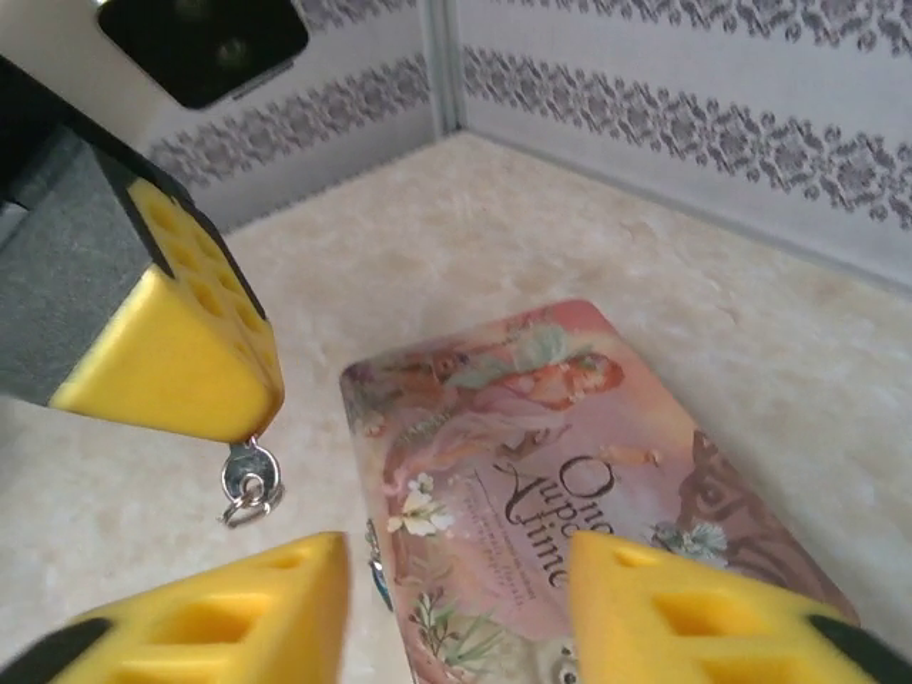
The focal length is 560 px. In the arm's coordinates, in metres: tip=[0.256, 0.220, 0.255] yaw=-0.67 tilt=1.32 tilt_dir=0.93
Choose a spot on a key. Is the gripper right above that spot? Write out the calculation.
Key: at (252, 478)
Going straight down, the gripper lands: below the picture
Offset right in the picture ≈ -0.050 m
Offset up in the picture ≈ 0.032 m
Picture right, in the arm's axes = (cos(yaw), sin(yaw)) = (cos(-0.67), sin(-0.67)) = (0.784, -0.621)
Picture up, in the arm's axes = (-sin(yaw), cos(yaw)) = (0.621, 0.784)
Move = offset right * picture right + offset up * picture up = -0.050 * (0.784, -0.621) + 0.032 * (0.621, 0.784) = (-0.019, 0.056) m
Target = tip + move = (0.256, 0.220) + (-0.019, 0.056) = (0.237, 0.276) m
Length of the move = sqrt((-0.019)^2 + 0.056^2) = 0.059 m
Lined up (within 0.02 m)? 0.059 >= 0.02, so no
